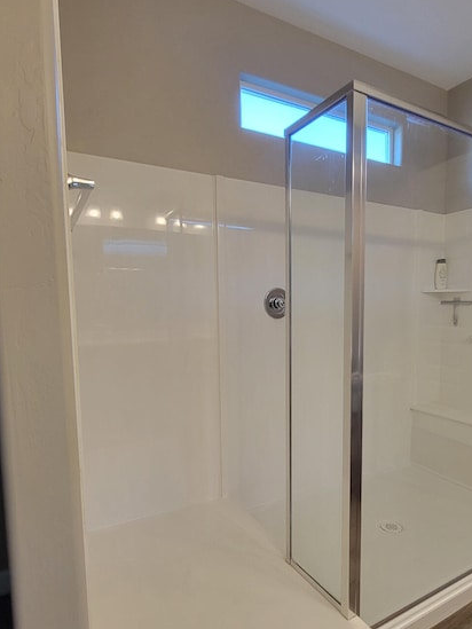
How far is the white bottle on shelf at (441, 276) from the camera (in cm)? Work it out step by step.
Opposite edges: (441, 257), (440, 291)
Physical size: about 22.6 cm
Size in pixels = sqrt((441 - 440)^2 + (291 - 257)^2) = 34 px
Focal length: about 400 px
Depth = focal length * physical size / size in pixels = 400 * 22.6 / 34 = 265.9 cm
